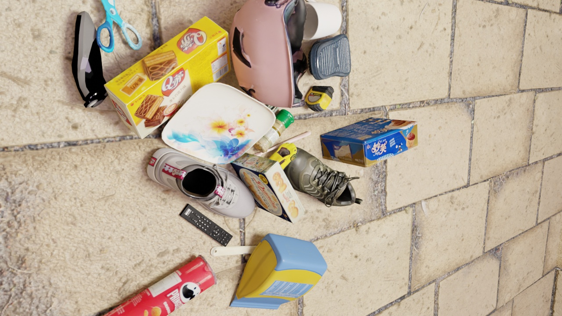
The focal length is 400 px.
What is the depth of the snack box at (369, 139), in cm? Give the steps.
Opposite edges: (322, 157), (417, 125)
Real size across the line of sight ≈ 26.0 cm
Apparent size = √((417 − 322)² + (157 − 125)²) = 100 px
Distance = focal length × real size / apparent size = 400 × 26.0 / 100 = 104.0 cm
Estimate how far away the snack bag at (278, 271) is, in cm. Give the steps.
Opposite edges: (243, 269), (326, 269)
Real size across the line of sight ≈ 20.0 cm
Apparent size = 326 − 243 = 83 px
Distance = focal length × real size / apparent size = 400 × 20.0 / 83 = 96.4 cm
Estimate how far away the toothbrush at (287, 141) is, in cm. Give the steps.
Opposite edges: (255, 155), (311, 132)
Real size across the line of sight ≈ 14.5 cm
Apparent size = √((311 − 255)² + (155 − 132)²) = 61 px
Distance = focal length × real size / apparent size = 400 × 14.5 / 61 = 95.1 cm
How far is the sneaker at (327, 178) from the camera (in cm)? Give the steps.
Opposite edges: (287, 164), (361, 201)
Real size across the line of sight ≈ 20.3 cm
Apparent size = √((361 − 287)² + (201 − 164)²) = 83 px
Distance = focal length × real size / apparent size = 400 × 20.3 / 83 = 97.8 cm
